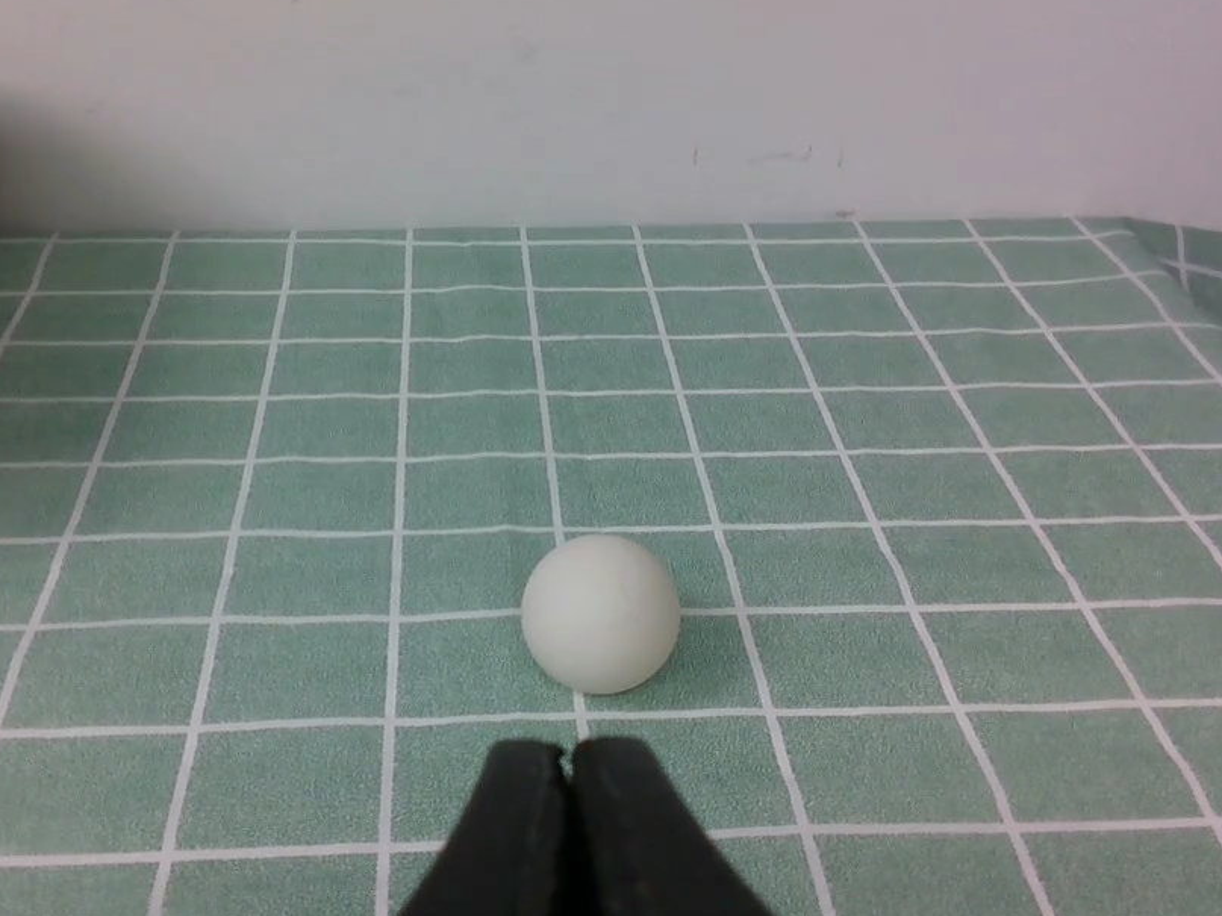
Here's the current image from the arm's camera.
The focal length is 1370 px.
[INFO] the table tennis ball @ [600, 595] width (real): 4.0 centimetres
